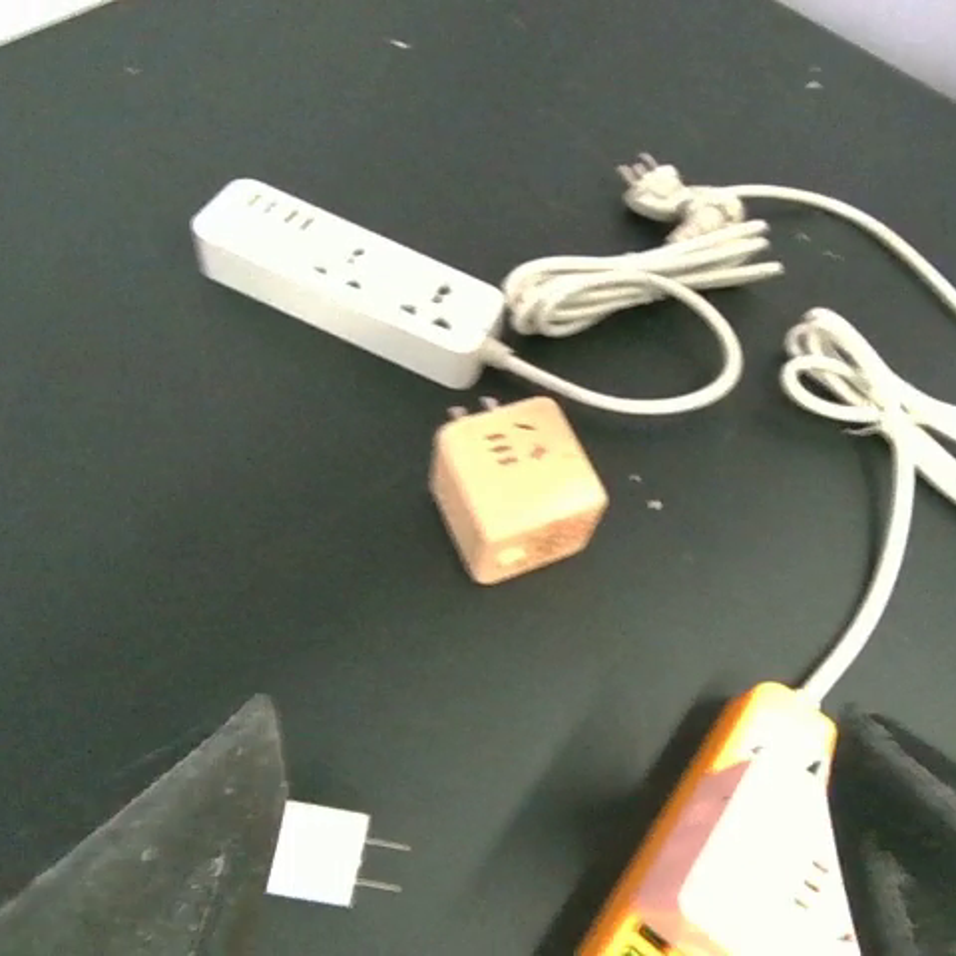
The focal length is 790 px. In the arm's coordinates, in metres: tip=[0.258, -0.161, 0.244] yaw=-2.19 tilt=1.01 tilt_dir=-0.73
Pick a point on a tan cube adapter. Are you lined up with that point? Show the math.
Tan cube adapter: pixel (520, 496)
Where the gripper would land if lowered vertically: (443, 896)
Offset right in the image ≈ 0.015 m
Offset up in the image ≈ 0.142 m
Image right, in the arm's axes = (cos(yaw), sin(yaw)) = (cos(-2.19), sin(-2.19)) = (-0.580, -0.814)
Image up, in the arm's axes = (-sin(yaw), cos(yaw)) = (0.814, -0.580)
Move = offset right × image right + offset up × image up = 0.015 × (-0.580, -0.814) + 0.142 × (0.814, -0.580) = (0.107, -0.095) m
New position = tip + move = (0.258, -0.161) + (0.107, -0.095) = (0.365, -0.256) m
Distance to move = √(0.107² + (-0.095)²) = 0.143 m
Lined up (within 0.02 m)? 0.143 ≥ 0.02, so no
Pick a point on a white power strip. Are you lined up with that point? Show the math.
White power strip: pixel (295, 257)
Where the gripper would land if lowered vertically: (443, 896)
Offset right in the image ≈ -0.101 m
Offset up in the image ≈ 0.279 m
Image right, in the arm's axes = (cos(yaw), sin(yaw)) = (cos(-2.19), sin(-2.19)) = (-0.580, -0.814)
Image up, in the arm's axes = (-sin(yaw), cos(yaw)) = (0.814, -0.580)
Move = offset right × image right + offset up × image up = -0.101 × (-0.580, -0.814) + 0.279 × (0.814, -0.580) = (0.286, -0.080) m
New position = tip + move = (0.258, -0.161) + (0.286, -0.080) = (0.544, -0.241) m
Distance to move = √(0.286² + (-0.080)²) = 0.297 m
Lined up (within 0.02 m)? 0.297 ≥ 0.02, so no
